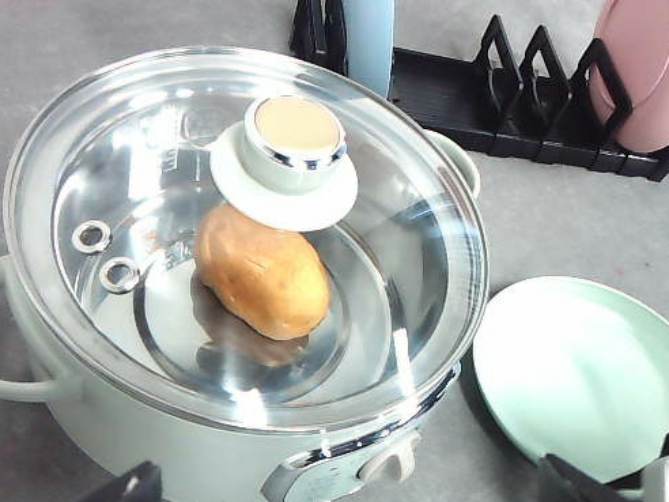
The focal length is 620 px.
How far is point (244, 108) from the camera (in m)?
0.380
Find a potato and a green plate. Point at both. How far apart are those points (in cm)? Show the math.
Potato: pixel (267, 275), depth ≈ 34.8 cm
Green plate: pixel (588, 377), depth ≈ 50.8 cm
Offset in the image plane ≈ 25.0 cm
Depth offset = 50.8 − 34.8 = 16.0 cm
Total distance = √(offset in the image plane² + depth offset²) = √(25.0² + 16.0²) = 29.7 cm
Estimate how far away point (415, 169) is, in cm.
38.5
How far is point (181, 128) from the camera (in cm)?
37.2
